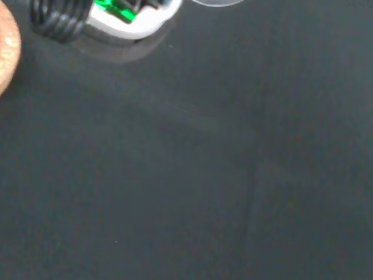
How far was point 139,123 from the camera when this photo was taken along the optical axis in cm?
35.0

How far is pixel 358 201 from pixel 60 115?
290mm

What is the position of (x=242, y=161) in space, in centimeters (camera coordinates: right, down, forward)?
(4.7, 1.8, 38.6)

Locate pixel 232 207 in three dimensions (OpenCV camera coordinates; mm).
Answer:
(37, 55, 370)

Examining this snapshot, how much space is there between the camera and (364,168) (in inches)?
17.90

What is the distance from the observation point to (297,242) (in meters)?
0.392

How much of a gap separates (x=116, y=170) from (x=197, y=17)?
0.160 meters

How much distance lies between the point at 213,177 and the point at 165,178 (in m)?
0.043

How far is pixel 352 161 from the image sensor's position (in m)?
0.449

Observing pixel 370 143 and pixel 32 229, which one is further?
pixel 370 143

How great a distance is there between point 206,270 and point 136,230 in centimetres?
6.3

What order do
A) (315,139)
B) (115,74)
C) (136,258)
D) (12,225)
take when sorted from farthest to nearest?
1. (315,139)
2. (115,74)
3. (136,258)
4. (12,225)

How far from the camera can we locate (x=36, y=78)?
0.322 m

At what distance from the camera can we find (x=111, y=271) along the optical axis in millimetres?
313

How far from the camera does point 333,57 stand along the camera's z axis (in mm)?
475

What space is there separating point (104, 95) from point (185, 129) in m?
0.070

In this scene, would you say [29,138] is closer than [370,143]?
Yes

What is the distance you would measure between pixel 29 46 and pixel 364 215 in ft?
1.093

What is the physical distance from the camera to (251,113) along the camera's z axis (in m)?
0.404

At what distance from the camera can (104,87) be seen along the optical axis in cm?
34.4

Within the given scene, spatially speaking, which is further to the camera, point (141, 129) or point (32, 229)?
point (141, 129)

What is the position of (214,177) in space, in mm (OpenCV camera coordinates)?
(23, 30, 370)

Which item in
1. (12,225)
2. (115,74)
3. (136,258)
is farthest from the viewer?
(115,74)
